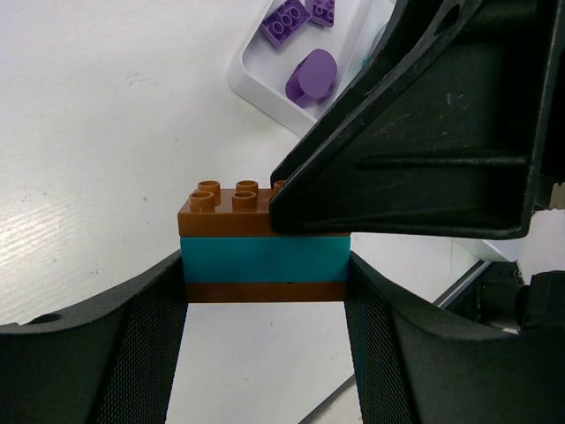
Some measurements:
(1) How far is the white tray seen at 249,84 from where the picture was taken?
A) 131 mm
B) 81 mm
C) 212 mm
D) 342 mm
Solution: D) 342 mm
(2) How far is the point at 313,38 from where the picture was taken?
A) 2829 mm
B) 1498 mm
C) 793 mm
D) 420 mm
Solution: D) 420 mm
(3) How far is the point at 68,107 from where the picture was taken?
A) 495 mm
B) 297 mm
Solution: B) 297 mm
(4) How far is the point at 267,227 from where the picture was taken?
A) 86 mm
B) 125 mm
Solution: B) 125 mm
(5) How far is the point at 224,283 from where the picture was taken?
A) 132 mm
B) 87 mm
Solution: A) 132 mm
